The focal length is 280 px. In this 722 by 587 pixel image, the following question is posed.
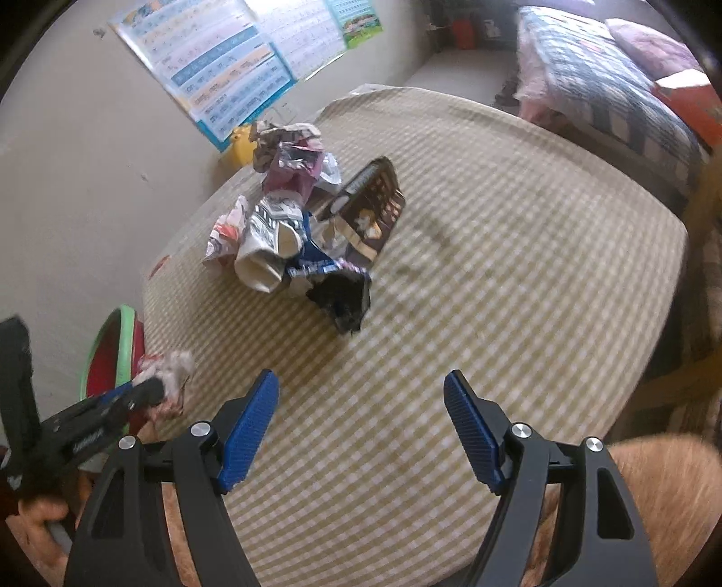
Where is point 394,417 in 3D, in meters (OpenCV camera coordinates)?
(0.020, 0.071, 0.163)

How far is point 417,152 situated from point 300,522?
1.145ft

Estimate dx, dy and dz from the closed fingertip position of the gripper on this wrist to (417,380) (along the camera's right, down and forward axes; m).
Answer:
(0.034, 0.012, 0.039)

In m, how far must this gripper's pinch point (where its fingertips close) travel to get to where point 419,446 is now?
0.064

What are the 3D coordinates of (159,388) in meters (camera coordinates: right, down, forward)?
(-0.166, 0.069, 0.174)

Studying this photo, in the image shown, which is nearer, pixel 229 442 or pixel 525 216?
pixel 229 442

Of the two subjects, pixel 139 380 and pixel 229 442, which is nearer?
pixel 229 442

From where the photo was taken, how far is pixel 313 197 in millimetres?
278

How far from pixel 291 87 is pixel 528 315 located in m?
0.987

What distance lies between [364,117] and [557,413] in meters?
0.400

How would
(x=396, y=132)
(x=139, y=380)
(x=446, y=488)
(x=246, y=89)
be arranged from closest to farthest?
1. (x=446, y=488)
2. (x=139, y=380)
3. (x=396, y=132)
4. (x=246, y=89)

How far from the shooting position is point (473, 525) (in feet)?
0.378

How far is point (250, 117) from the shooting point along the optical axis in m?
0.639

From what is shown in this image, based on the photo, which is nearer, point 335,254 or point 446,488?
point 446,488

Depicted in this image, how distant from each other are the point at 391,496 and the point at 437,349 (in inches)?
3.95

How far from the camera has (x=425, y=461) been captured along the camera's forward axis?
5.70 inches

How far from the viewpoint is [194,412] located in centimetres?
21.7

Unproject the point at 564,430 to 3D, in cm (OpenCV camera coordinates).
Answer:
(12.1, 7.5, 12.1)

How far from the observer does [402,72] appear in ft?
3.926

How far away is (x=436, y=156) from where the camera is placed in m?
0.247

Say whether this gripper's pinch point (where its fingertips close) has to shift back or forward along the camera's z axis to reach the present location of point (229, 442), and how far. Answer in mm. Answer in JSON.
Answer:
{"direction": "back", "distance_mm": 61}

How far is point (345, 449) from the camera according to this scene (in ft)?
0.539

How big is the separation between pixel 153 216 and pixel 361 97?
21.66 inches

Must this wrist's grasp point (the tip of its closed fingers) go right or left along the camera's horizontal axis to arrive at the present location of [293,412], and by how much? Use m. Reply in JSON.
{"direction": "left", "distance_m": 0.051}

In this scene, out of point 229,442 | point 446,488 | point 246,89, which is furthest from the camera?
point 246,89

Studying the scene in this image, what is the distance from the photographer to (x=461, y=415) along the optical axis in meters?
0.091

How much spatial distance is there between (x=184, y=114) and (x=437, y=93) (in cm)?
61.3
